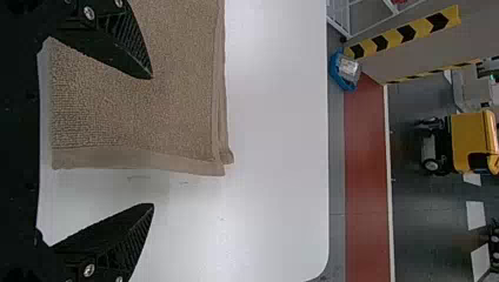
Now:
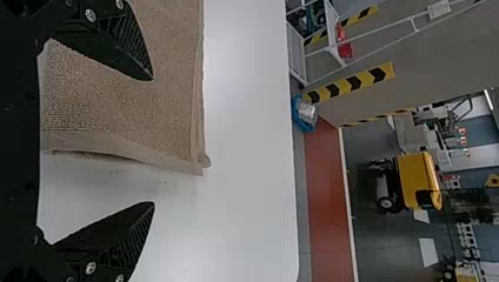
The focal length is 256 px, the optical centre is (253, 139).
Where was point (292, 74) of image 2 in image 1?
[333, 26]
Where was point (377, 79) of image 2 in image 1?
[436, 27]
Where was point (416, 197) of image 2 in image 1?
[468, 160]
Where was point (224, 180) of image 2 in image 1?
[249, 173]
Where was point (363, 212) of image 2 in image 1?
[404, 174]
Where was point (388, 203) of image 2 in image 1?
[435, 166]
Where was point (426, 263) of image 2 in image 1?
[471, 226]
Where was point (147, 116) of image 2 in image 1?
[162, 116]
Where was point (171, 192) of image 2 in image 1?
[192, 192]
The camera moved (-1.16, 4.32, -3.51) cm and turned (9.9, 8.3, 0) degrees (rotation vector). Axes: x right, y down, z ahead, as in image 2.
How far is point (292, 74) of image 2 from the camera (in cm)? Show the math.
Same point in image 1: (333, 26)
Lens distortion: small
With the camera's turn undone = (333, 26) rotated by (-9.9, -8.3, 0) degrees = (290, 78)
Shift in y = 78 - 74 = 4 px, too small to triangulate
Depth ≈ 224.4 cm
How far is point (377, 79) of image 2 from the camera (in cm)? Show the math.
Same point in image 1: (436, 27)
Lens distortion: small
With the camera's turn undone = (436, 27) rotated by (-9.9, -8.3, 0) degrees = (377, 83)
Shift in y = 83 - 79 = 4 px, too small to triangulate
Depth ≈ 201.8 cm
